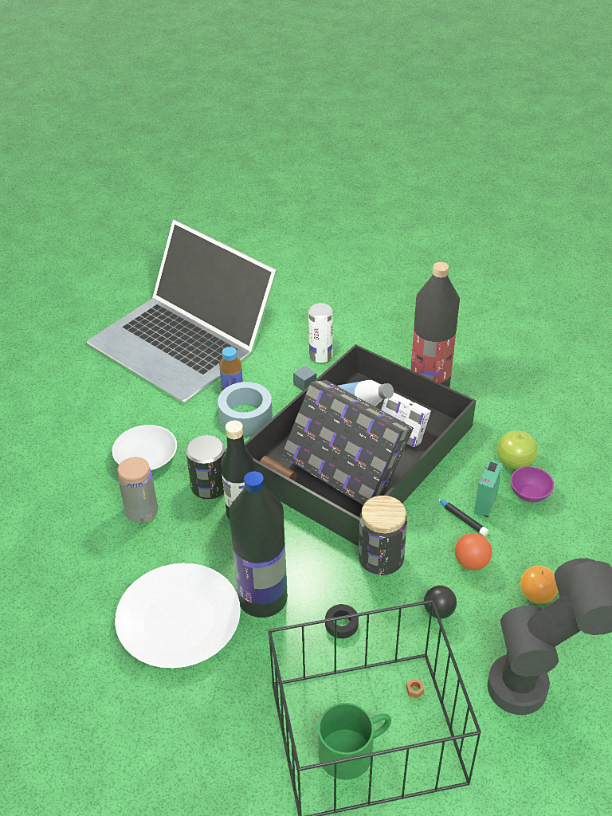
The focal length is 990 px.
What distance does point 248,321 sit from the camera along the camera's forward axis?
221.7 cm

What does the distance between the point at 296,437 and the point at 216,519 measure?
22.0cm

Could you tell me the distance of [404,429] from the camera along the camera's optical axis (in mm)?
1824

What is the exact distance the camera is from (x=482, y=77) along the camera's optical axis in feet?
10.592

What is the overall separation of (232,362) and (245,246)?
566 mm

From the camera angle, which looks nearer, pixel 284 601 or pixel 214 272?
pixel 284 601

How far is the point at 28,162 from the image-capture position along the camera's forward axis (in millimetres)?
2878

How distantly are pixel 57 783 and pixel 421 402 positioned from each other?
1.044m

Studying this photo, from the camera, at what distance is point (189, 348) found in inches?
87.93

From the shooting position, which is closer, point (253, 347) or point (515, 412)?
point (515, 412)

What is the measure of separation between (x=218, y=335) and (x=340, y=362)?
1.065 ft

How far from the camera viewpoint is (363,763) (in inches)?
58.64

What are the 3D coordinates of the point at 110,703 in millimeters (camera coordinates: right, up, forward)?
(-318, -480, 1607)

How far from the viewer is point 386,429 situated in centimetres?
181.9

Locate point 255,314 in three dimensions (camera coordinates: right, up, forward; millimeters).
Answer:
(-113, 209, 2203)

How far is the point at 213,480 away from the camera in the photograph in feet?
6.176

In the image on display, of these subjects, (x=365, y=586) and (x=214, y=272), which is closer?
(x=365, y=586)
